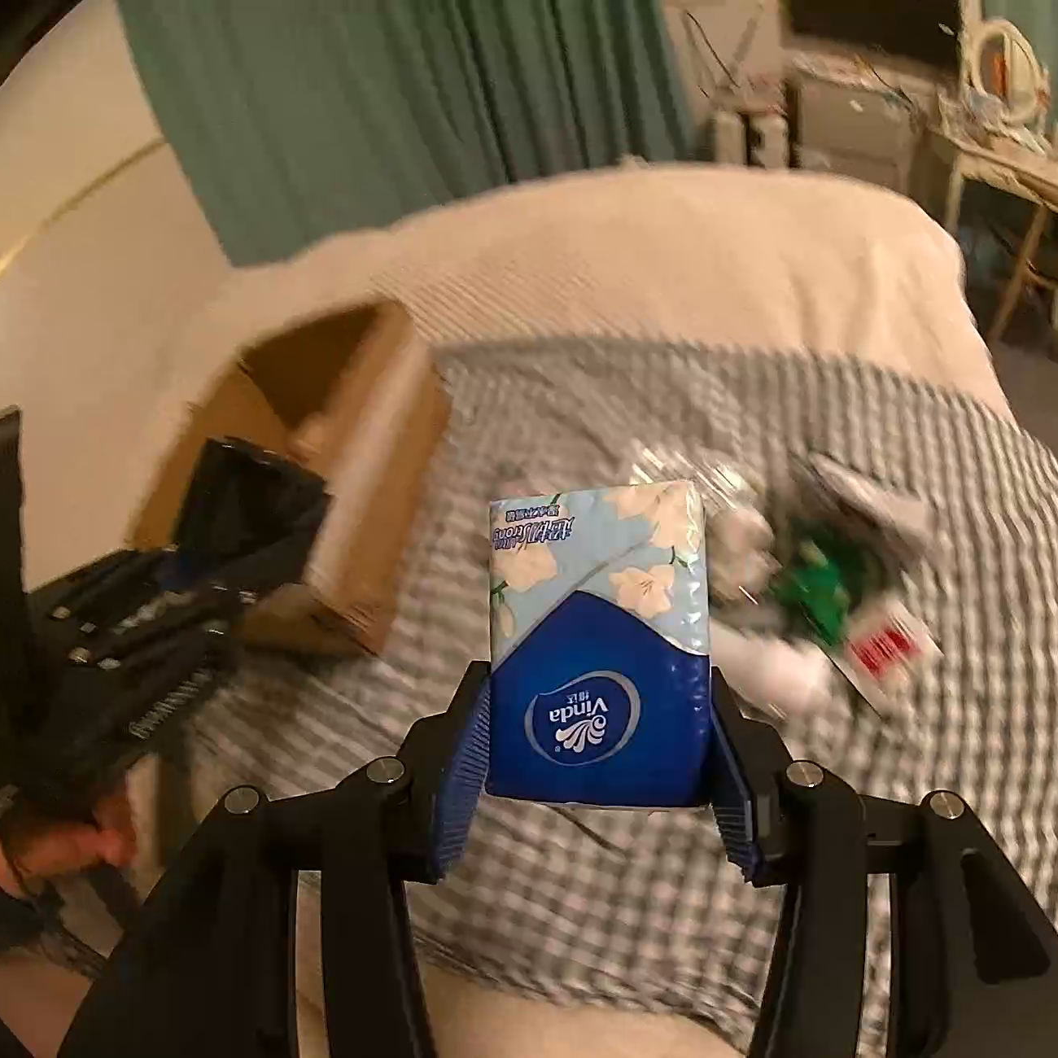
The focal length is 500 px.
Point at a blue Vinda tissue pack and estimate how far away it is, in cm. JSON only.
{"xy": [601, 644], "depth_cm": 10.3}
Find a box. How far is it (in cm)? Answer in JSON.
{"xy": [351, 456], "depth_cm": 31.1}
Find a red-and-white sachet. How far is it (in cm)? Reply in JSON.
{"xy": [889, 648], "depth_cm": 28.2}
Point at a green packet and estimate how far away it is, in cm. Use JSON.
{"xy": [816, 587], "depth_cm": 31.8}
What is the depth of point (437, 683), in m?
0.346
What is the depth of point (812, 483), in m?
0.357
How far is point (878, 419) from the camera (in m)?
0.365
